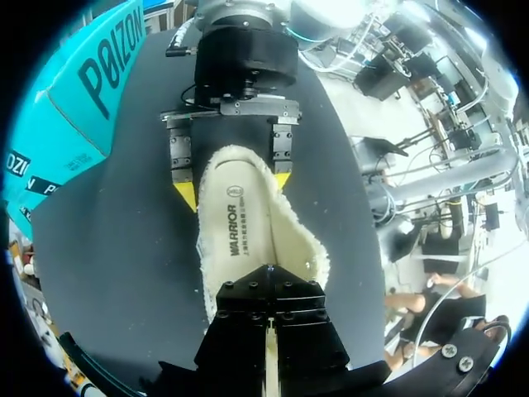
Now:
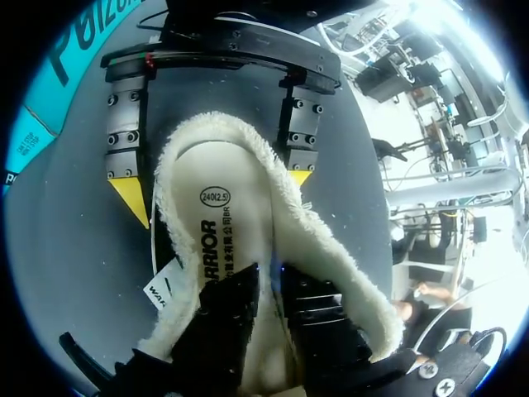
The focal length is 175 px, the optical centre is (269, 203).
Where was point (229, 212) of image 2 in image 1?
[243, 199]
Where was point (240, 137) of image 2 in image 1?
[247, 157]
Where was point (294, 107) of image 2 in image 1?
[275, 137]
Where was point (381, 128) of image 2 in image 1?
[381, 127]
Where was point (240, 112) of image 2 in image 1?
[245, 142]
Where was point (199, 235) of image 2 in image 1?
[226, 213]
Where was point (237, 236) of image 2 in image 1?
[248, 213]
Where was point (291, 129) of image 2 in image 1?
[274, 150]
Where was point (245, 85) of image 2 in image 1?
[249, 118]
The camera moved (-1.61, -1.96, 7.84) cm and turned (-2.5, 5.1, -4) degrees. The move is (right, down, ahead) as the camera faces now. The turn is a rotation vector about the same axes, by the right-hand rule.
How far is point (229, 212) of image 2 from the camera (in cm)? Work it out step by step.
In image 1: (243, 199)
Lens distortion: small
Corrected for the turn = (243, 199) rotated by (2.5, -5.1, 4) degrees = (227, 189)
Parallax in y = 189 - 212 = -23 px
Pixels from centre = 189 - 203 = -14 px
Depth = (focal length * move down - pixels from centre * move ahead) / parallax = (175 * (-1.96) - (-14) * 7.84) / (-23) = (-343 - (-109.76)) / (-23) = -233.24 / (-23) = 10.1 cm
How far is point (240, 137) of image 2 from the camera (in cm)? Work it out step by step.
In image 1: (247, 157)
Lens distortion: small
Corrected for the turn = (247, 157) rotated by (2.5, -5.1, 4) degrees = (234, 146)
Parallax in y = 146 - 137 = 9 px, too small to triangulate
Depth by eye: about 8.9 cm
